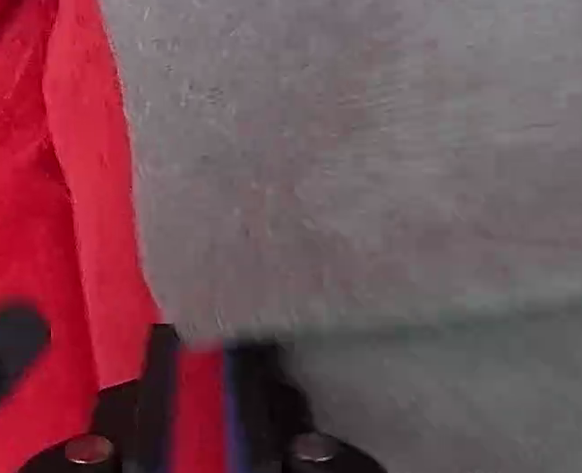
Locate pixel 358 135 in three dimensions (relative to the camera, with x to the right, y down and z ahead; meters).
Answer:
(0.013, -0.019, 0.103)

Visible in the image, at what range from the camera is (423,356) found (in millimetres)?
98

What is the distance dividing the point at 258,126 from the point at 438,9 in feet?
0.16

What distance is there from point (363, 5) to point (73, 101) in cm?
15.5

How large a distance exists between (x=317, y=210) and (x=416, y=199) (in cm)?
2.2

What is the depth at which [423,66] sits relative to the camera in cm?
9.2

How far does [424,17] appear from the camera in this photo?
0.09 m

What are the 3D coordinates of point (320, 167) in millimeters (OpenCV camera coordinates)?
(6, -13, 109)

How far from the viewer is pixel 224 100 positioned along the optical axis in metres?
0.13

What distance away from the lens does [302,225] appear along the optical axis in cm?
11.2

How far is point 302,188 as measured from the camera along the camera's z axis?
112 millimetres

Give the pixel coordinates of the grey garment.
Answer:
(523, 40)

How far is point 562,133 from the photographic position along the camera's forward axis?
0.251 ft

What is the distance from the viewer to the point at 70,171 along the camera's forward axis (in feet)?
0.73
